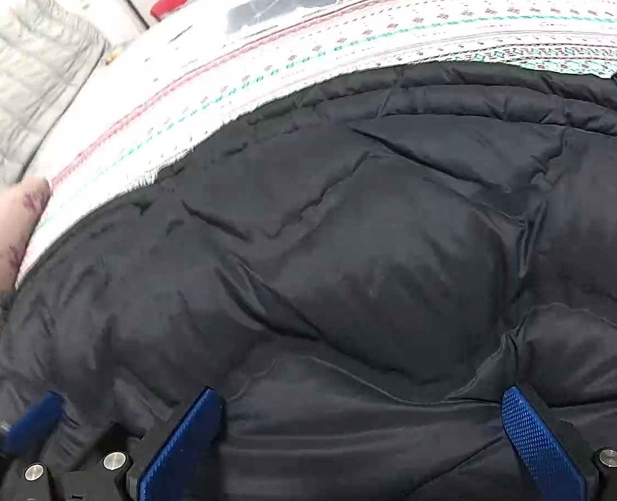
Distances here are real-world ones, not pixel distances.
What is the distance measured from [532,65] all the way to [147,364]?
321mm

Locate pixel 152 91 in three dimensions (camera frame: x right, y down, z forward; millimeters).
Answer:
(-268, -268, 487)

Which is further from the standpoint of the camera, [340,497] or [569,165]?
[569,165]

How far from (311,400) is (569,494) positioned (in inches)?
3.38

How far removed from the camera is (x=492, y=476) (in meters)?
0.08

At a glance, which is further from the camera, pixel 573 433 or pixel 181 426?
pixel 181 426

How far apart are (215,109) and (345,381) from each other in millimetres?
317

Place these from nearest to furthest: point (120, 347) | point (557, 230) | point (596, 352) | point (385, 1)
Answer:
point (596, 352) → point (557, 230) → point (120, 347) → point (385, 1)

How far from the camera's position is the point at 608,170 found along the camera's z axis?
0.10 metres

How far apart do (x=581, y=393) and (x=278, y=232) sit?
0.13 metres

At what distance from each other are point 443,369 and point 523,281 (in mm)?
44

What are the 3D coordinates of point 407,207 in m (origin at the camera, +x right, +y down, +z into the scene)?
(0.036, -0.016, 0.120)

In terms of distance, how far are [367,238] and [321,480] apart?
3.33 inches

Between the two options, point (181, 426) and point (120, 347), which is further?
point (120, 347)

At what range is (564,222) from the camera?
0.10 metres

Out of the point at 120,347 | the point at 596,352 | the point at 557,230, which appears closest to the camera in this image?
the point at 596,352

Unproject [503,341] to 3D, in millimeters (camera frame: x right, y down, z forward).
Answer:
(68, 31, 102)

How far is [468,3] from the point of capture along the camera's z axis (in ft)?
0.90

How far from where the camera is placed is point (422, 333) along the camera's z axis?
10.9 centimetres

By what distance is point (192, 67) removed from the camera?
45.5 centimetres

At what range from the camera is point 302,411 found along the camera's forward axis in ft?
0.35

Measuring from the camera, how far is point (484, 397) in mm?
98

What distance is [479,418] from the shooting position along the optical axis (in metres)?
0.10
